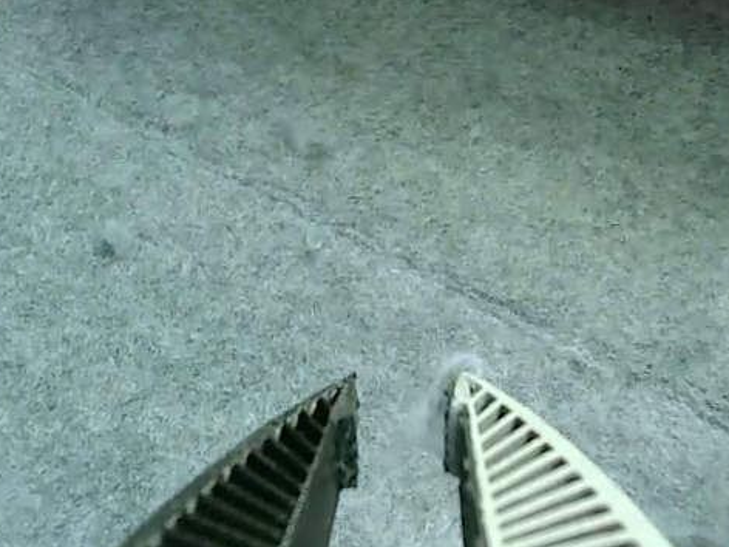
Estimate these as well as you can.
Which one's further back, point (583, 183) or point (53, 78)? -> point (53, 78)
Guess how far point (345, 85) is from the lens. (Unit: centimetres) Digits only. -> 36.9
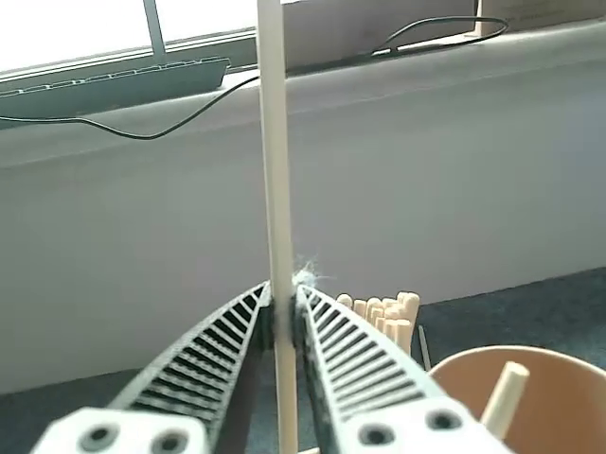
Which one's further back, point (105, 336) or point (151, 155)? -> point (105, 336)
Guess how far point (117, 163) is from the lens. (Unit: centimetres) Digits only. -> 49.1
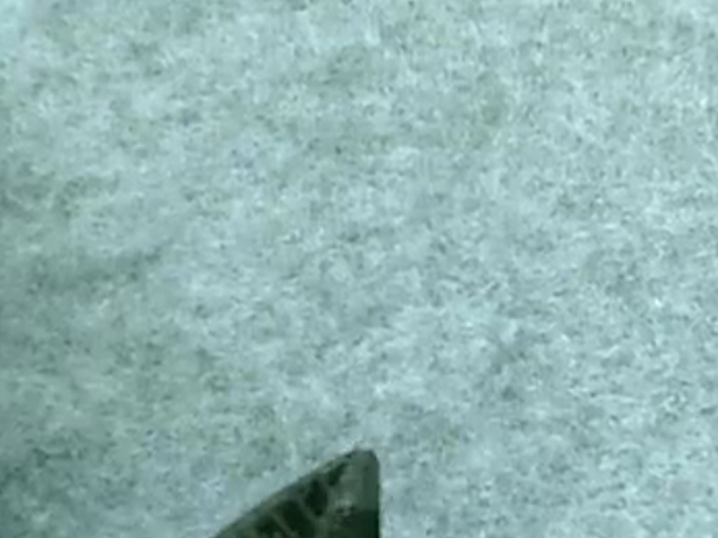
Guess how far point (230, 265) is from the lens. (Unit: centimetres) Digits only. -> 17.3
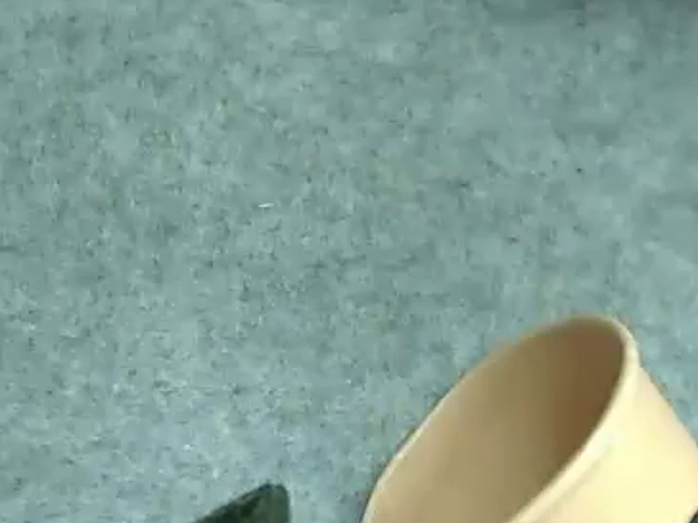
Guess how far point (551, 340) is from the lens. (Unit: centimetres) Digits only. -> 20.6
